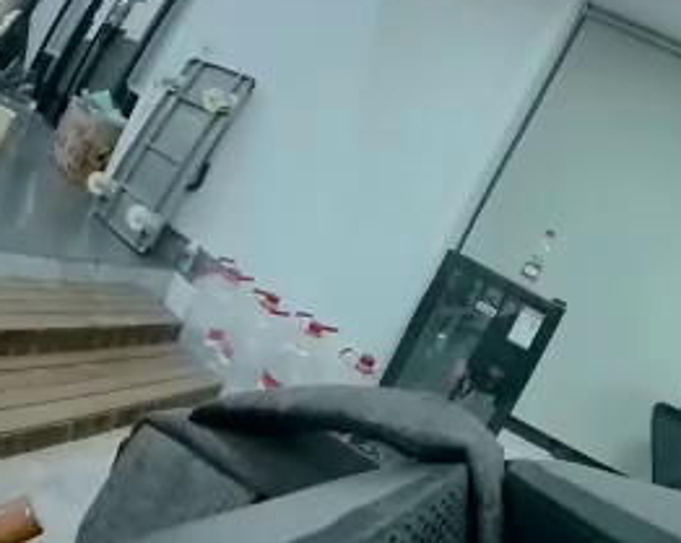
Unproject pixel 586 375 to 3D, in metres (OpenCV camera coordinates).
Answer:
(1.082, 0.495, 1.503)

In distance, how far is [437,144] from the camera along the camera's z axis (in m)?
1.73

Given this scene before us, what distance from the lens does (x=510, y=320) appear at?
3.322ft

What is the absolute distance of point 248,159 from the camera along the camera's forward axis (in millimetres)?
2195

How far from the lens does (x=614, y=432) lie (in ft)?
4.64

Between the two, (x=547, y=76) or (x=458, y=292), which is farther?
(x=547, y=76)

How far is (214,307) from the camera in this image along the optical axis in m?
1.96

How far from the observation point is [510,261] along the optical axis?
1.71m

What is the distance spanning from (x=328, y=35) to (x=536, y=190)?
1.44 m

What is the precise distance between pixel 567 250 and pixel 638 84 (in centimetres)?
97.4

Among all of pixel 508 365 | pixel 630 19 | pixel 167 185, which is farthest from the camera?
pixel 167 185

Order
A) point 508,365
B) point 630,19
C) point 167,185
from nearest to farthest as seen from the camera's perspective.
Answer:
point 508,365
point 630,19
point 167,185

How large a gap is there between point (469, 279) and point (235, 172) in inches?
62.41

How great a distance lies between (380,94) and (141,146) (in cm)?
158.2

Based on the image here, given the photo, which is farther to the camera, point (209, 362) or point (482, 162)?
point (209, 362)

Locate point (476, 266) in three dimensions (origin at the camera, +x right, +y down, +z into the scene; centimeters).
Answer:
(38.5, -1.5, 107.9)

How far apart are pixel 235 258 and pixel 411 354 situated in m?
1.29

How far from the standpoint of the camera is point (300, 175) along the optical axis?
2036 mm

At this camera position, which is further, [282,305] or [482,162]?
[282,305]

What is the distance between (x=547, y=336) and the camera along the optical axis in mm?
952

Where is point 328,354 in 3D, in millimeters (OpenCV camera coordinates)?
(-58, 357, 1727)

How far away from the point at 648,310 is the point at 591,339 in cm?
30.6

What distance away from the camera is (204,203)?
2.31 m
